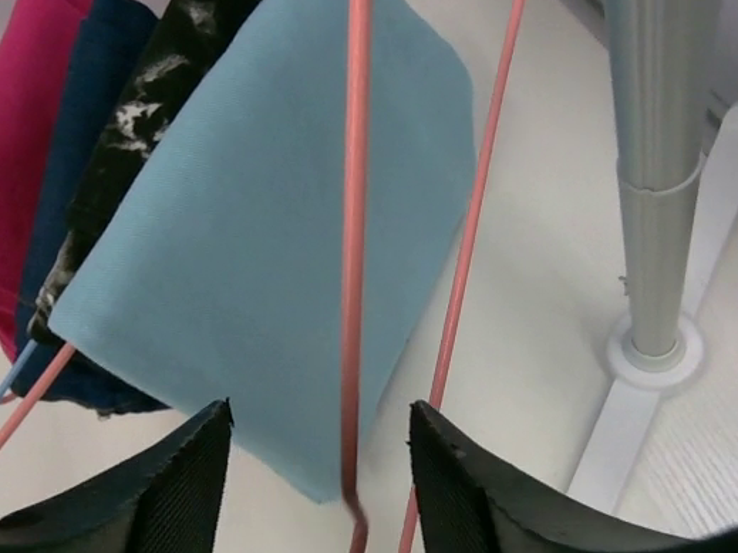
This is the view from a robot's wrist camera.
Approach-axis distance from fingertips to the black speckled cloth at (198,26), please. Answer in cm.
Answer: 21.4 centimetres
For the next grasp on the black speckled cloth at (198,26), shift left or shift right?
Answer: Left
